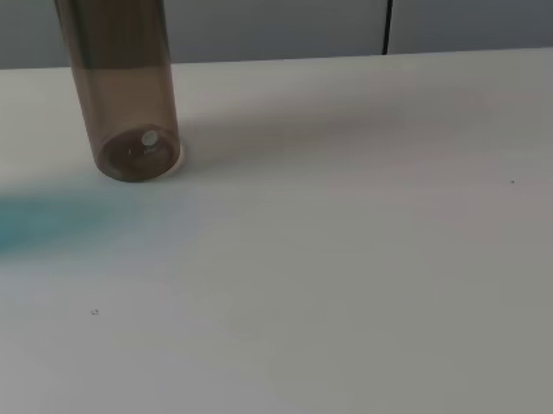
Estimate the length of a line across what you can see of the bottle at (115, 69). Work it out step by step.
Physical span ≈ 6.0 cm
Opposite edges: (73, 74), (168, 63)
Apparent span = √((168 − 73)² + (74 − 63)²) = 96 px
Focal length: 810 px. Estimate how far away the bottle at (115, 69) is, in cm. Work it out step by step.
Depth = focal length × physical span / apparent span = 810 × 6.0 / 96 = 50.6 cm
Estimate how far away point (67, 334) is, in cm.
48.3
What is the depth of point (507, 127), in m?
0.60
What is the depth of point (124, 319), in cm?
48.9
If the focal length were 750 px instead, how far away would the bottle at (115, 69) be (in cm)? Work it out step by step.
Depth = focal length × physical span / apparent span = 750 × 6.0 / 96 = 46.9 cm
